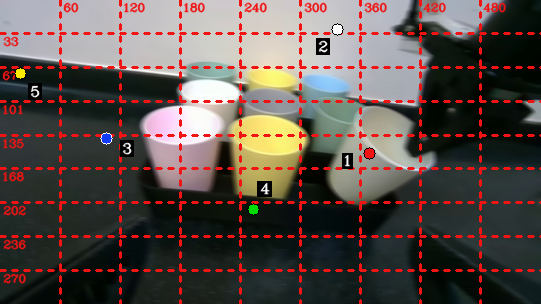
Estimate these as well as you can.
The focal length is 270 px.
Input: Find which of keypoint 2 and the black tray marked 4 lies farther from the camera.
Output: keypoint 2
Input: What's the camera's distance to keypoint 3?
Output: 389 mm
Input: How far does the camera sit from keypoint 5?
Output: 486 mm
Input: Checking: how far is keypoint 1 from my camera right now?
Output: 234 mm
